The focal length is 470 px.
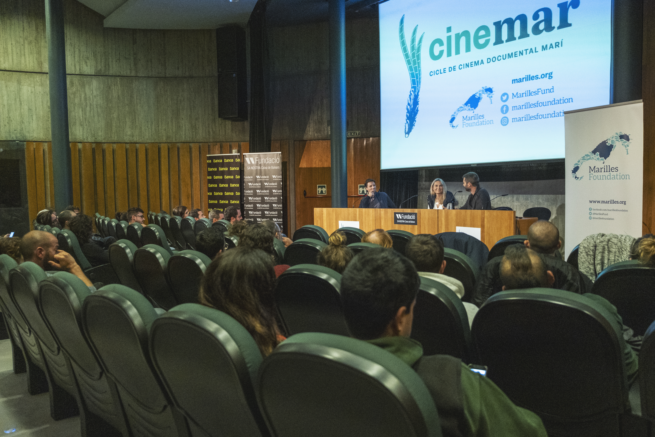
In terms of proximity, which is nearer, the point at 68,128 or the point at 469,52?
the point at 469,52

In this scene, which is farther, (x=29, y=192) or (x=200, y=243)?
(x=29, y=192)

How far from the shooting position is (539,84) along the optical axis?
626cm

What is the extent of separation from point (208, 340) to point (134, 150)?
452 inches

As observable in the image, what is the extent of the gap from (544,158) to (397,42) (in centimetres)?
338

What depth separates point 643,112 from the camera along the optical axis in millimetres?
4961

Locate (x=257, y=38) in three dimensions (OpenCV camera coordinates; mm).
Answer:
(-1565, -4005, 10359)

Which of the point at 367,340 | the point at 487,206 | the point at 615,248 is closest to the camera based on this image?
the point at 367,340

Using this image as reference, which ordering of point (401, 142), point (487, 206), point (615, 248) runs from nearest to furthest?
1. point (615, 248)
2. point (487, 206)
3. point (401, 142)

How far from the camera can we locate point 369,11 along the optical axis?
10.2 metres

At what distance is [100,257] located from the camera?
4309 millimetres

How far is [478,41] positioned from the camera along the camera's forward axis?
6.94 m

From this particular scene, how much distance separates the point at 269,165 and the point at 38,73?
5.84 m

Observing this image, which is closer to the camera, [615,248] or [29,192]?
[615,248]

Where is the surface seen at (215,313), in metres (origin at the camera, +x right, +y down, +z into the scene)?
(-0.26, 0.22, 1.09)

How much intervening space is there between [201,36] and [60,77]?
11.7 feet

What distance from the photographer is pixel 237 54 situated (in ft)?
35.6

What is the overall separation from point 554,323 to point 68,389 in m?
2.22

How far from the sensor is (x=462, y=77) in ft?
23.5

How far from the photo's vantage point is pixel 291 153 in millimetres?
11266

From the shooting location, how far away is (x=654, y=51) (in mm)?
5414

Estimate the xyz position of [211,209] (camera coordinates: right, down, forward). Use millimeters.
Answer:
(-2753, -221, 11070)

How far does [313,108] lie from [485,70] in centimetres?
498
